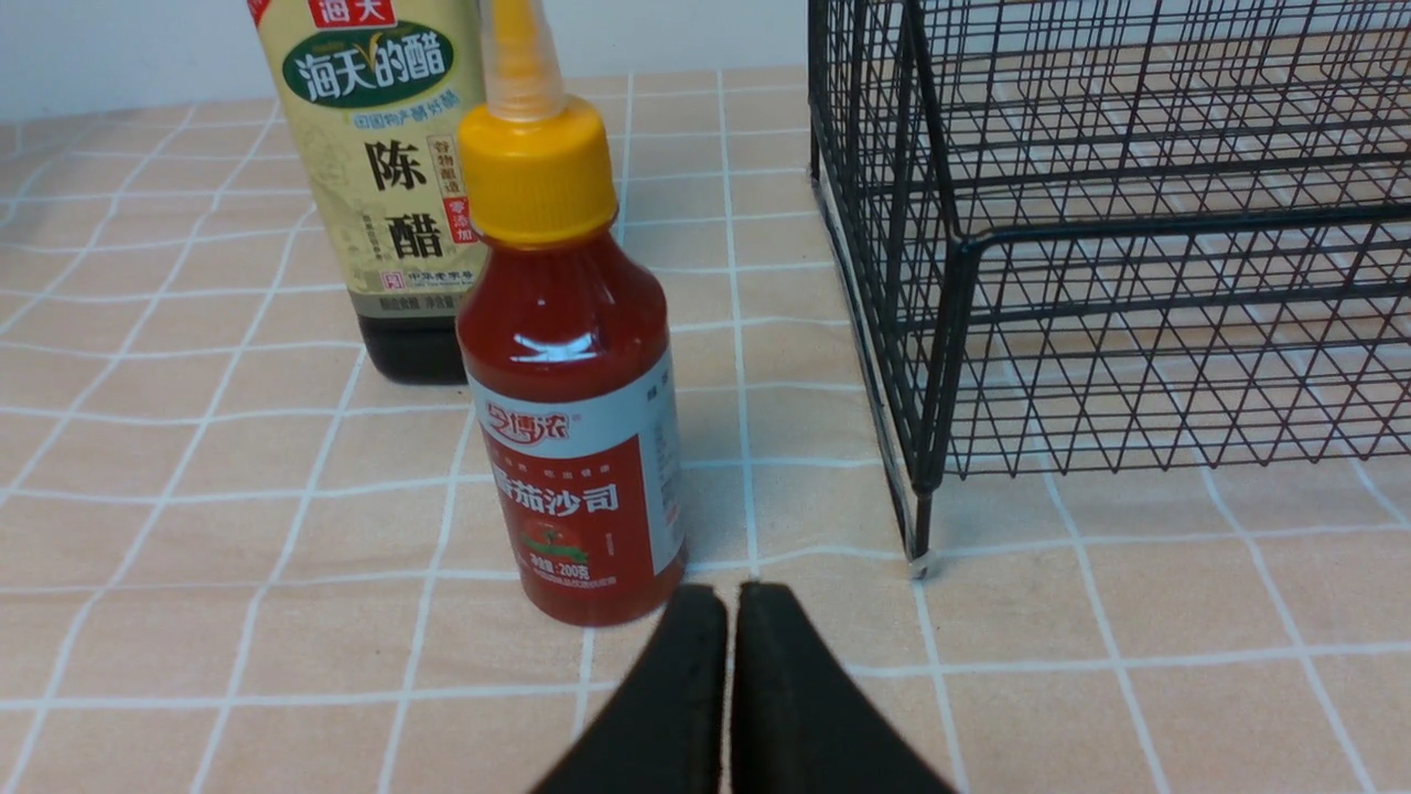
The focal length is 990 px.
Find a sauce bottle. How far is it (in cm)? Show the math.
Position in the image: (560, 323)
Edge pixels: (458, 321), (665, 301)
Size in the image = sqrt((665 - 458)**2 + (321 - 301)**2) = 208 px
Real size ~ 4.8 cm
Depth = focal length * real size / size in the image = 990 * 4.8 / 208 = 22.8 cm
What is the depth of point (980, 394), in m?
0.340
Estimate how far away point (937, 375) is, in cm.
23.4
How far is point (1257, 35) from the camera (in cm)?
55.4
